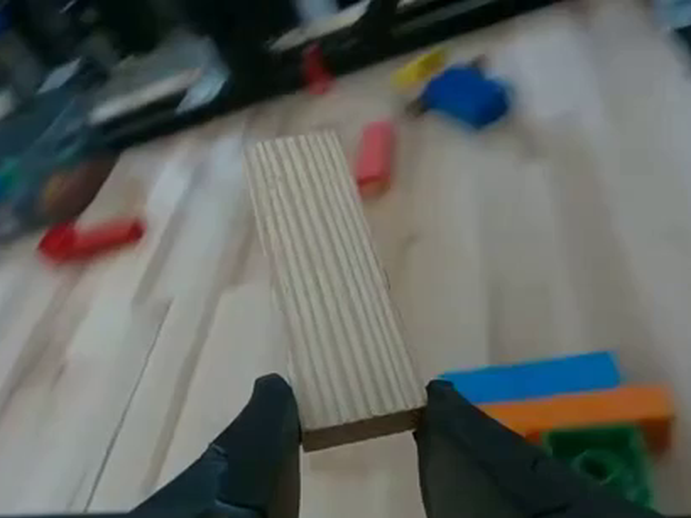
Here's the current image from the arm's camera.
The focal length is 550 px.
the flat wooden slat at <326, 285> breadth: 0.02 metres
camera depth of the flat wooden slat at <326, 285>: 0.11 metres
